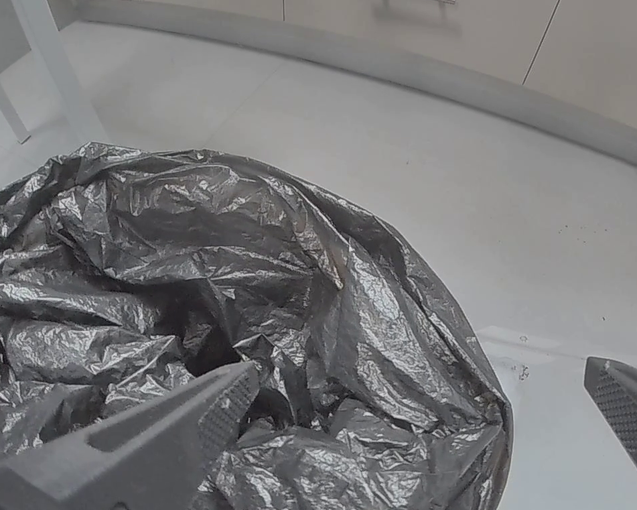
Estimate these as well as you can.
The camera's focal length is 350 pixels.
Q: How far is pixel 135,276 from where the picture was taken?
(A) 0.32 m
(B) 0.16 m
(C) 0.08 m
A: (B)
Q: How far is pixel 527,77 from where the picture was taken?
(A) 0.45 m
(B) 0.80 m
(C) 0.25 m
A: (A)
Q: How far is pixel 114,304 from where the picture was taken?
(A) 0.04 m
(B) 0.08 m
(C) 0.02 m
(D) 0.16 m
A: (D)
